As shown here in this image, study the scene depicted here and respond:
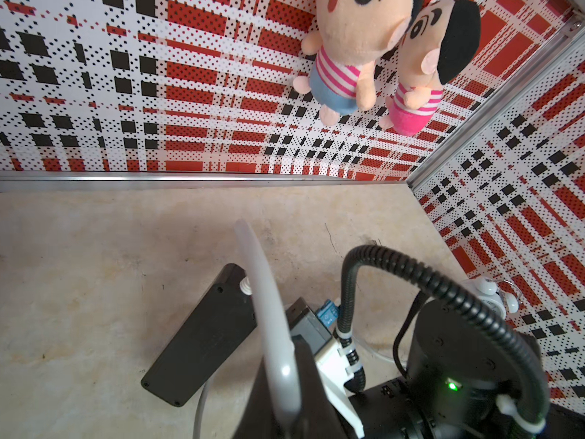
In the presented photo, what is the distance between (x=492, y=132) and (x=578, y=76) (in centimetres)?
16.0

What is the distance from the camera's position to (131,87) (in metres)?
0.337

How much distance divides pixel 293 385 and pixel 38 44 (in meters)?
0.414

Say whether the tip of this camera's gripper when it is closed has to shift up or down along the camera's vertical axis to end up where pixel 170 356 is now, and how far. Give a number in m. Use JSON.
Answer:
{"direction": "down", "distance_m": 0.067}

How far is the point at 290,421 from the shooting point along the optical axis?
0.062 m

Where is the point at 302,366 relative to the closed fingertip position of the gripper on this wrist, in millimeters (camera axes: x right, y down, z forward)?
(6, -6, -16)

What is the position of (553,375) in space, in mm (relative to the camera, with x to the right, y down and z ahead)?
(589, 330, 575)

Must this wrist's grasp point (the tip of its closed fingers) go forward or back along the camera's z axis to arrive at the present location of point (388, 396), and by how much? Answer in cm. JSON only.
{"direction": "forward", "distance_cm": 11.5}

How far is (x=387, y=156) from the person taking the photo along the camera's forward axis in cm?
68.6

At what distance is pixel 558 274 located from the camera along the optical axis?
55.5 centimetres

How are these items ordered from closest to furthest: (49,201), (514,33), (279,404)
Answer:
(279,404)
(49,201)
(514,33)

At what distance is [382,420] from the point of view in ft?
0.637

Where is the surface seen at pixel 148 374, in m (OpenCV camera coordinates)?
(-0.141, 0.143, 0.240)

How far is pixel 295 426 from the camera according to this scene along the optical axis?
62 millimetres

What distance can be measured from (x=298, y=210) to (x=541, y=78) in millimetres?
601

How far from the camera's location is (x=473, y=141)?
67.5cm

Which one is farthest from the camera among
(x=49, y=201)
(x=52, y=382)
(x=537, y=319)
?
(x=537, y=319)

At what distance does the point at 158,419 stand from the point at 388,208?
60.8 centimetres

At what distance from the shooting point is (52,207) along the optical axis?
1.116 feet

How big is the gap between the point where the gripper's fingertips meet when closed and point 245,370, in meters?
0.281

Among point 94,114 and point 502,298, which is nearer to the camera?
point 94,114

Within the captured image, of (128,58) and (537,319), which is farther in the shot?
(537,319)

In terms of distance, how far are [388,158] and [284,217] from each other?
1.244ft

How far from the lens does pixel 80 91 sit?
0.318 meters

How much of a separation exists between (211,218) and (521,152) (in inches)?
28.24

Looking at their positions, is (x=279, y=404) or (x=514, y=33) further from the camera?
(x=514, y=33)

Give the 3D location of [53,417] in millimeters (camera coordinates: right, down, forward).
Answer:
(-240, 186, 242)
